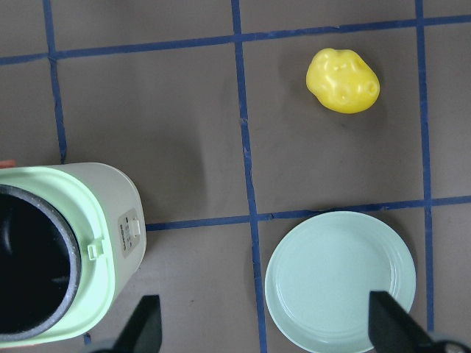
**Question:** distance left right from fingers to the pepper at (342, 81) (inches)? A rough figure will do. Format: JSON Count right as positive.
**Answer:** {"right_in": 4}

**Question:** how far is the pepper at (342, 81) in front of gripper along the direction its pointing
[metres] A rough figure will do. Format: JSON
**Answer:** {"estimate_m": 0.26}

